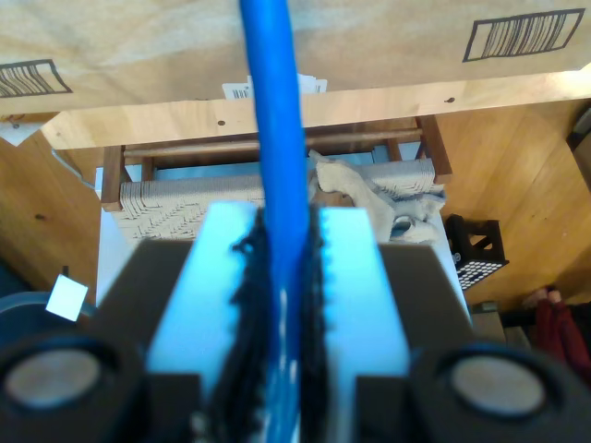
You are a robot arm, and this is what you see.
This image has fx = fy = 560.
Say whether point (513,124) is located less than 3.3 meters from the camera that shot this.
yes
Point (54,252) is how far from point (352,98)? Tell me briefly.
It's about 1.98 meters.
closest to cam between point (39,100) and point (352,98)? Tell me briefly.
Should be point (39,100).
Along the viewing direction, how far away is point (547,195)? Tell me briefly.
2.30 meters from the camera.
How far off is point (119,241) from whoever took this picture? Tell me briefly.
That's 1.70 meters.
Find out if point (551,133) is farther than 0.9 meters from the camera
yes
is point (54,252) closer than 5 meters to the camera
yes
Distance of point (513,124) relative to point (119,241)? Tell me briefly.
Roughly 1.34 meters in a straight line.
